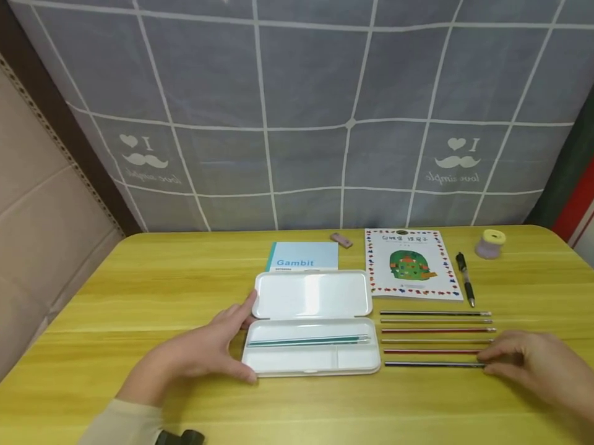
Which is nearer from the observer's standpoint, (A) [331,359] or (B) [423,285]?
(A) [331,359]

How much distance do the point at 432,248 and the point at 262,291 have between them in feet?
1.175

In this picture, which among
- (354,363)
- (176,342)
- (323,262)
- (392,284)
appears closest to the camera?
(176,342)

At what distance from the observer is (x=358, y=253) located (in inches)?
23.52

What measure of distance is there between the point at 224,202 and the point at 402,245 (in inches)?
15.59

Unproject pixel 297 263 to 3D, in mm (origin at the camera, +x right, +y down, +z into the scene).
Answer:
(2, 93, 593)

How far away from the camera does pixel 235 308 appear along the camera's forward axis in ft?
1.564

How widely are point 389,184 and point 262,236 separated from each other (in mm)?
329

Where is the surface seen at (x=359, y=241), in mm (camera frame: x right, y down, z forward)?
(137, 46, 625)

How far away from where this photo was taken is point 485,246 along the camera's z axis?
0.549 m

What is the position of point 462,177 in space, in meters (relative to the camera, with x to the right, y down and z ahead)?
(0.350, -0.106, 0.576)

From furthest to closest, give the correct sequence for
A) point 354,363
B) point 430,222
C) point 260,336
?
point 430,222 > point 260,336 > point 354,363

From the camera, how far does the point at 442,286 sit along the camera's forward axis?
0.498 metres

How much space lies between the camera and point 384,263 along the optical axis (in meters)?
0.561

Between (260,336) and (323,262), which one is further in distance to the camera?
(323,262)

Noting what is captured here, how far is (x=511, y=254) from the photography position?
0.550 m

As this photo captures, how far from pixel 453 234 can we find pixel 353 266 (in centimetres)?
25.4

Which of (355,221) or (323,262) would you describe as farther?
(355,221)

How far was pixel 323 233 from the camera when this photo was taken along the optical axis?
67.9cm

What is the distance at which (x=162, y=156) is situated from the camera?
0.574 m

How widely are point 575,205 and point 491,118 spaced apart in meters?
0.329

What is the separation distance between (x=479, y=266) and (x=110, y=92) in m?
0.737

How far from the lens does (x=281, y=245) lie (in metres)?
0.638
